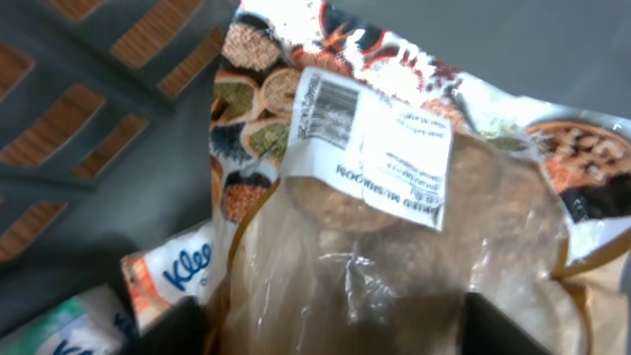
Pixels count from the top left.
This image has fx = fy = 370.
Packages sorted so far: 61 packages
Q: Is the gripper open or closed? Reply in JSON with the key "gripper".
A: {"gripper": "open"}
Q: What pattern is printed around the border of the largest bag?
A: It is printed with pictures of bowls filled with colourful spices, seeds or beans.
Q: Depth of the spot at x=8, y=252 minus depth of the grey basket at x=61, y=108? Give it in inches.
A: 1.0 inches
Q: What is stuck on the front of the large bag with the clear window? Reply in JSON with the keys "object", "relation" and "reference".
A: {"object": "white label", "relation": "on", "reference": "large bag with a clear window"}
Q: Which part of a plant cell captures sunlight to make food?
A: The chloroplast
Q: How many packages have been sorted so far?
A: 61 packages
Q: Tell me the distance from the viewpoint to the spot at x=31, y=30. Give it in inches.
A: 2.7 inches
